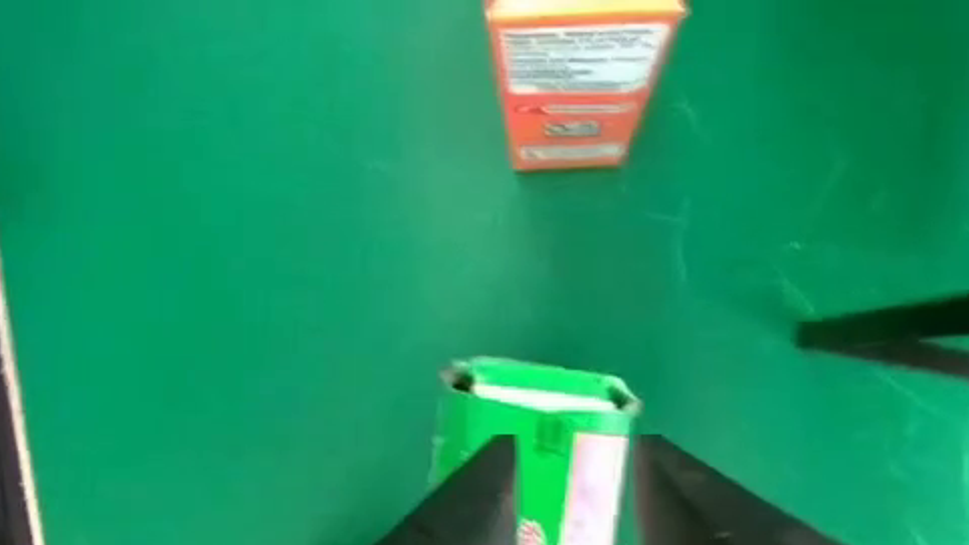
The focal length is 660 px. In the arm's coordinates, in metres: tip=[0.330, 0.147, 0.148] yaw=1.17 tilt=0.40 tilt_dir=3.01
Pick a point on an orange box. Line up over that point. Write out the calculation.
Orange box: at (579, 49)
Spot straight below the gripper: (591, 459)
Offset right in the picture: about -0.003 m
Offset up in the picture: about 0.092 m
Picture right, in the arm's axes = (cos(yaw), sin(yaw)) = (cos(1.17), sin(1.17)) = (0.390, 0.921)
Picture up, in the arm's axes = (-sin(yaw), cos(yaw)) = (-0.921, 0.390)
Move = offset right * picture right + offset up * picture up = -0.003 * (0.390, 0.921) + 0.092 * (-0.921, 0.390) = (-0.086, 0.033) m
Goal = tip + move = (0.330, 0.147) + (-0.086, 0.033) = (0.244, 0.180) m
Length of the move = sqrt((-0.086)^2 + 0.033^2) = 0.092 m
Lined up before moving (within 0.02 m)? 0.092 >= 0.02, so no
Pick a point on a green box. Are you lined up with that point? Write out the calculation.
Green box: at (565, 411)
Spot straight below the gripper: (591, 459)
Offset right in the picture: about -0.005 m
Offset up in the picture: about 0.009 m
Picture right, in the arm's axes = (cos(yaw), sin(yaw)) = (cos(1.17), sin(1.17)) = (0.390, 0.921)
Picture up, in the arm's axes = (-sin(yaw), cos(yaw)) = (-0.921, 0.390)
Move = offset right * picture right + offset up * picture up = -0.005 * (0.390, 0.921) + 0.009 * (-0.921, 0.390) = (-0.010, -0.001) m
Goal = tip + move = (0.330, 0.147) + (-0.010, -0.001) = (0.320, 0.146) m
Length of the move = sqrt((-0.010)^2 + (-0.001)^2) = 0.010 m
Lined up (within 0.02 m)? 0.010 < 0.02, so yes
